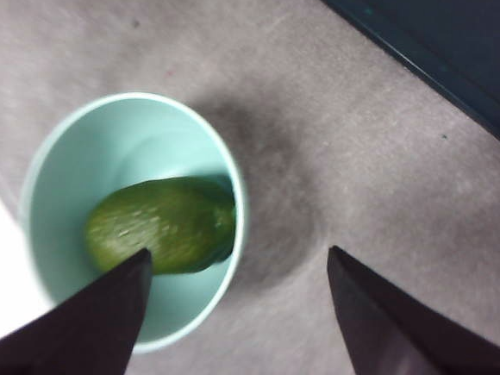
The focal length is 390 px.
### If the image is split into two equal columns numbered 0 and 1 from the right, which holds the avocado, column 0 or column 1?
column 1

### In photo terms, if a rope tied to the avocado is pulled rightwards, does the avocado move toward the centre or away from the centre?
toward the centre

